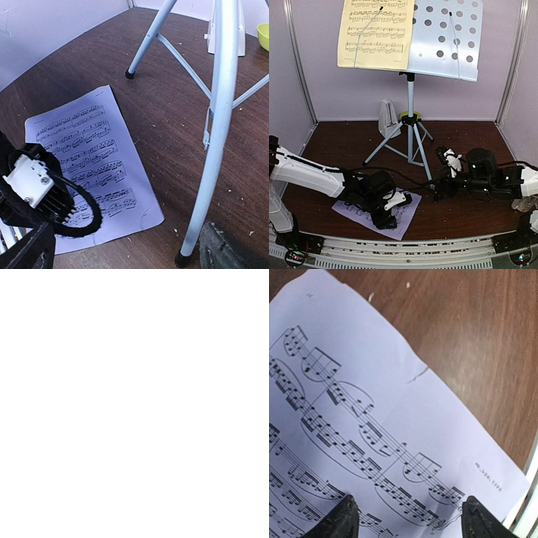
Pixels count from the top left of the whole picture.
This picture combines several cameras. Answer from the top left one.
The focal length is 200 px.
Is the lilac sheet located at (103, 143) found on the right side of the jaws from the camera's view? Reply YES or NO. NO
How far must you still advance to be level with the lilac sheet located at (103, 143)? 228 mm
